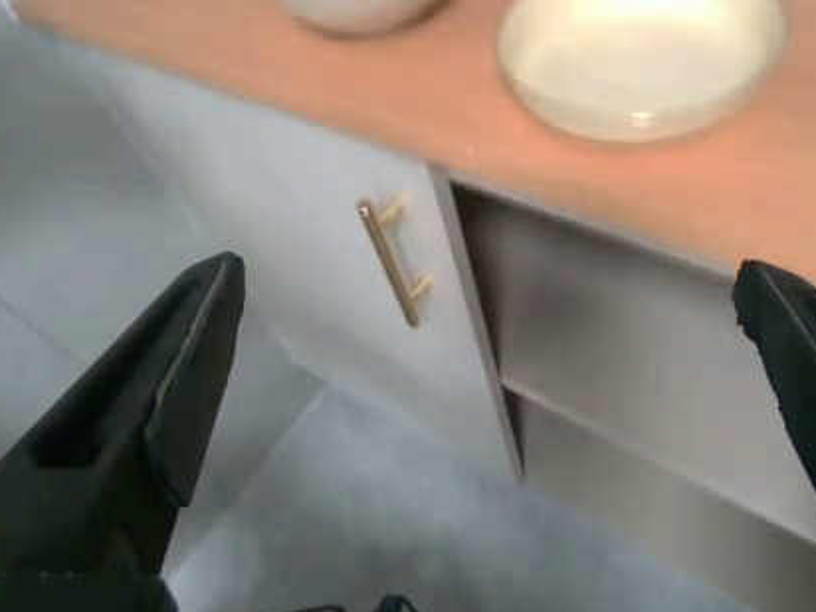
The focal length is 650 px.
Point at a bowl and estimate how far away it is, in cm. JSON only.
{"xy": [640, 42], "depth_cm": 38.2}
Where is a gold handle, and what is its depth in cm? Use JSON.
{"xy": [377, 220], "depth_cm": 44.5}
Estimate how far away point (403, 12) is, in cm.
38.5
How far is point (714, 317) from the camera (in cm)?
68.6
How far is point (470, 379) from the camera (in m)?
0.653
